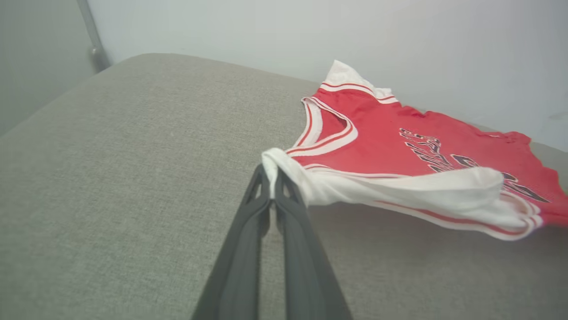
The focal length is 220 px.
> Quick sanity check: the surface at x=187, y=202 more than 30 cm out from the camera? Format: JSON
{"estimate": false}
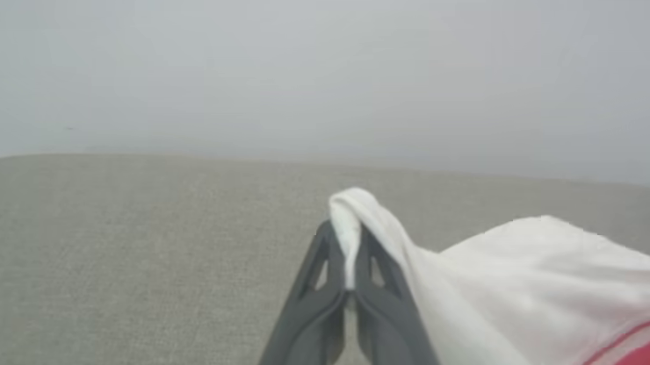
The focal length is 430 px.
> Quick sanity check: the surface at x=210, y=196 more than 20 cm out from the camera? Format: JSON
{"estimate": true}
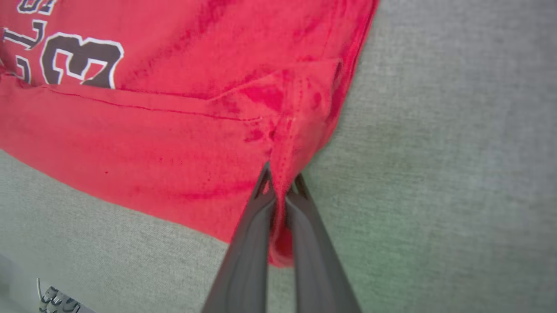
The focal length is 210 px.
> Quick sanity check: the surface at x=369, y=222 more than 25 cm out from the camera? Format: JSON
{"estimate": false}
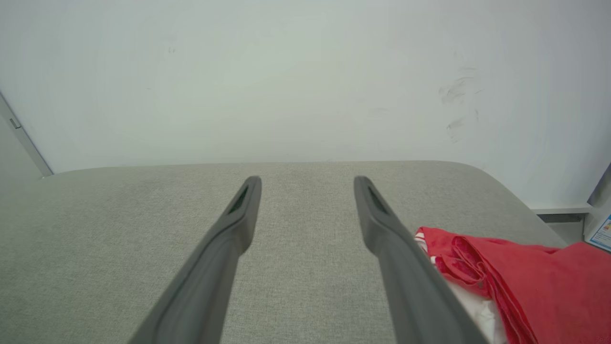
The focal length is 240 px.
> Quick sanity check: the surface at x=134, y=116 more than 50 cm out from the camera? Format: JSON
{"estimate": true}
